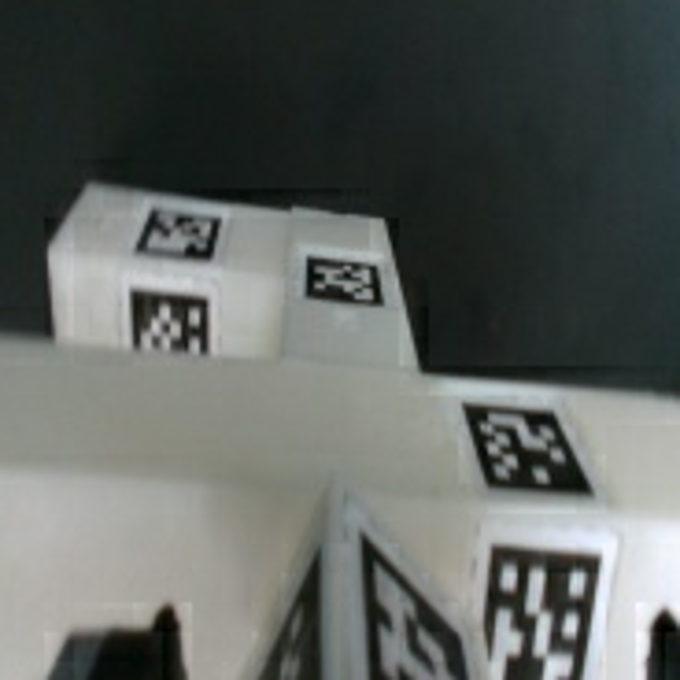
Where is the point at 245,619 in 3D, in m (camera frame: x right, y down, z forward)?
(-0.016, 0.027, 0.102)

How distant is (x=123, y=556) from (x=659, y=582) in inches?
3.68

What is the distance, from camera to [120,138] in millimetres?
182

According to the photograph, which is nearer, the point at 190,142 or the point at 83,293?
the point at 83,293

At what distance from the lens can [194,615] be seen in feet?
0.333

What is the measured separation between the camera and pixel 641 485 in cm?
10.6

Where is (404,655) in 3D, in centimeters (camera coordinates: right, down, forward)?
(0.9, 2.4, 7.7)

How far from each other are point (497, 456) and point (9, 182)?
0.510ft

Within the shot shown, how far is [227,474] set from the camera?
98 millimetres

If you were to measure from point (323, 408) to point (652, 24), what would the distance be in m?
0.136

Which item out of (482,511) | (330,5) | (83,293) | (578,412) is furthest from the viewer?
(330,5)

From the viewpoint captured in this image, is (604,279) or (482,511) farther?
(604,279)

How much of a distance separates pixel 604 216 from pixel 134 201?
0.148m

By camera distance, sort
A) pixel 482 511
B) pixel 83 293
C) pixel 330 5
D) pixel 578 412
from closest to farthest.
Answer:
pixel 482 511, pixel 578 412, pixel 83 293, pixel 330 5

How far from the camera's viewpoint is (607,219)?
0.191 meters

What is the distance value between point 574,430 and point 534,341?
0.286 feet

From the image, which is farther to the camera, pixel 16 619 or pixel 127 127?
pixel 127 127

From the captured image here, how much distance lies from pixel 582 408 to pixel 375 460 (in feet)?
0.160

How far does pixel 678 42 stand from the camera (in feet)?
0.588

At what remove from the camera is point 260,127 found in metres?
0.182

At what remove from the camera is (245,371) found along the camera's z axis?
117mm

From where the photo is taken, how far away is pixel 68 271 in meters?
0.153

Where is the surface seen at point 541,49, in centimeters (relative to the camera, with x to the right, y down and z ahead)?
(6.2, -5.1, 17.9)
